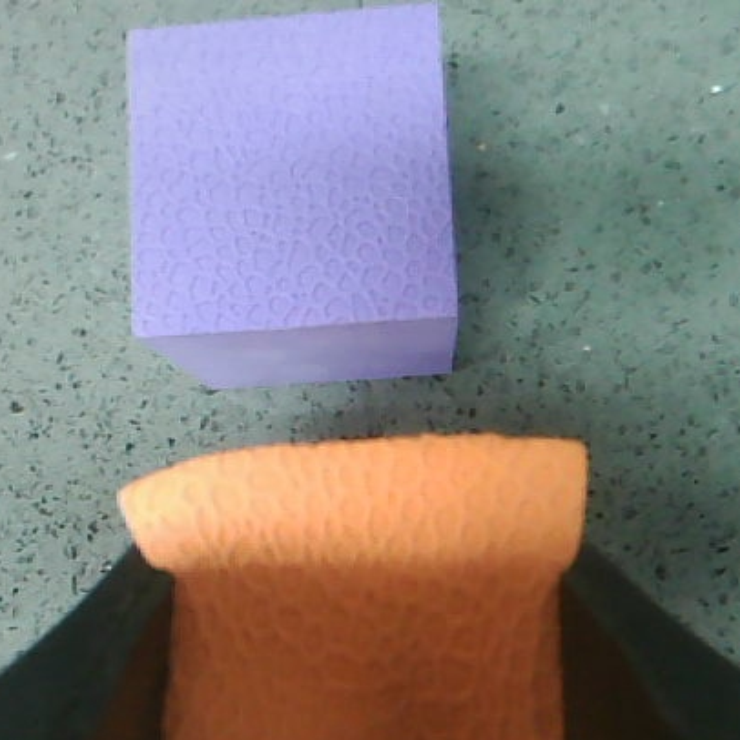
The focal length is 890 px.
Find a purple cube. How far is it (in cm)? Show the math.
Position in the image: (296, 254)
Edge pixels: (132, 207), (449, 188)
Size in pixels = √((449 − 132)² + (207 − 188)²) = 318 px
Physical size ≈ 5.9 cm
Distance = focal length × physical size / size in pixels = 890 × 5.9 / 318 = 16.5 cm
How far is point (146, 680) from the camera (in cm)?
9.4
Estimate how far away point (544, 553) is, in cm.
10.5
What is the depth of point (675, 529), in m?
0.208
